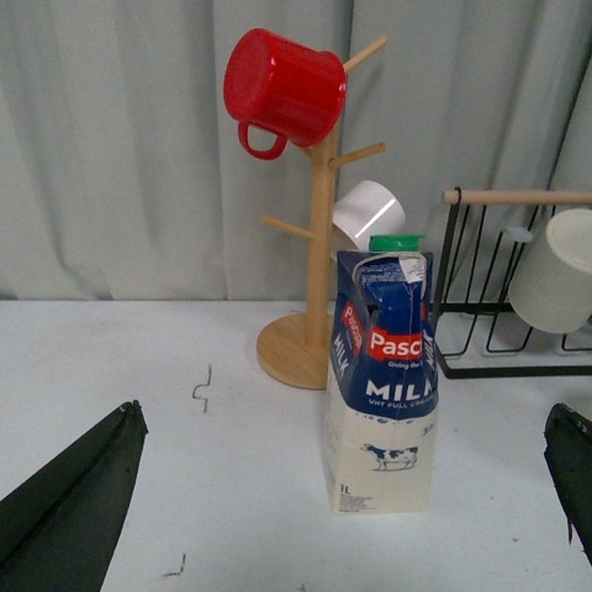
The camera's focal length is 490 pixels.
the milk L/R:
right
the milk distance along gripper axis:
143 mm
